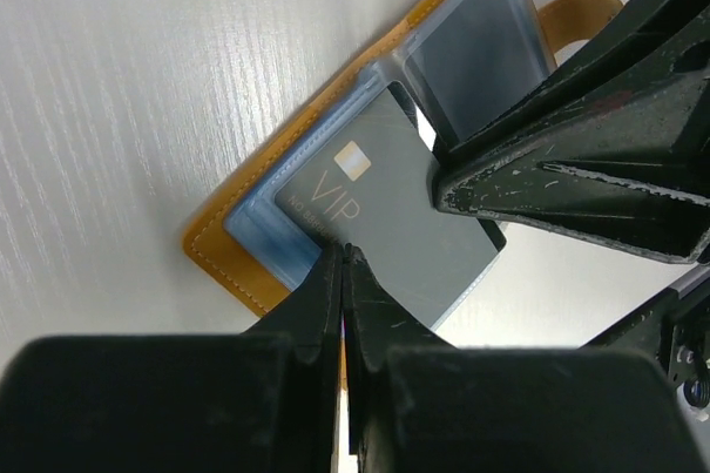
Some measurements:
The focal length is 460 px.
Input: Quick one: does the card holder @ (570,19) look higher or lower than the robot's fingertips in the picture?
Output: Higher.
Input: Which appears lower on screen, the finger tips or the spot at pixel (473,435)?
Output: The spot at pixel (473,435).
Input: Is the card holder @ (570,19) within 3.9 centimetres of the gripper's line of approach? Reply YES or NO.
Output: NO.
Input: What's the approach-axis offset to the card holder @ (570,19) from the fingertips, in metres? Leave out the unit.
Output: 0.087
